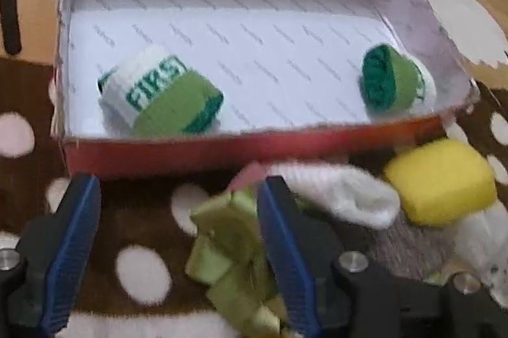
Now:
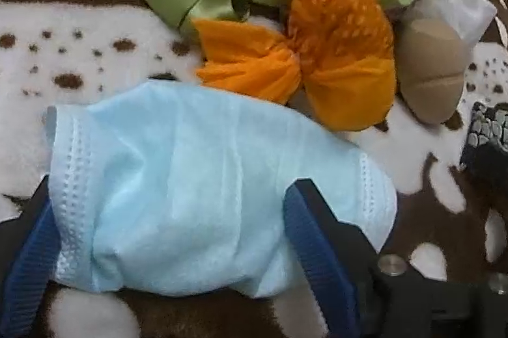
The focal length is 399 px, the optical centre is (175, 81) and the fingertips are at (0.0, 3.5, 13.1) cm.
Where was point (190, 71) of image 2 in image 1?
out of view
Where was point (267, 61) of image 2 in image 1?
out of view
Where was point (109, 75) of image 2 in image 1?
out of view
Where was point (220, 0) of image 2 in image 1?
[273, 317]
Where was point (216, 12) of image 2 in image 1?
[270, 327]
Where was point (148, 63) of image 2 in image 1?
out of view
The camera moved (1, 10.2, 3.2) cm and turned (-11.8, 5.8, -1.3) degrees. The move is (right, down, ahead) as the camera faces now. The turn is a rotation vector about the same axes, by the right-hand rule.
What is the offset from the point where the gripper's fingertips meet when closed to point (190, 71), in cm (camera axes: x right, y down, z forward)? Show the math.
In image 1: out of view, so can't triangulate
Depth ~ 14.8 cm
Right of the camera = (x - centre x) * depth / focal length = (190 - 175) * 14.8 / 399 = 0.6 cm
Down from the camera = (y - centre y) * depth / focal length = (71 - 81) * 14.8 / 399 = -0.4 cm
From the fingertips = (right, down, depth) - fingertips = (0.6, -0.4, 14.8) - (0.0, 3.5, 13.1) = (0.6, -3.9, 1.7) cm
Between the fingers? no
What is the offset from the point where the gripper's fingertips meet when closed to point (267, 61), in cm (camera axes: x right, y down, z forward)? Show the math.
In image 1: out of view, so can't triangulate
Depth ~ 12.9 cm
Right of the camera = (x - centre x) * depth / focal length = (267 - 175) * 12.9 / 399 = 3.0 cm
Down from the camera = (y - centre y) * depth / focal length = (61 - 81) * 12.9 / 399 = -0.6 cm
From the fingertips = (right, down, depth) - fingertips = (3.0, -0.6, 12.9) - (0.0, 3.5, 13.1) = (3.0, -4.1, -0.2) cm
Between the fingers? no
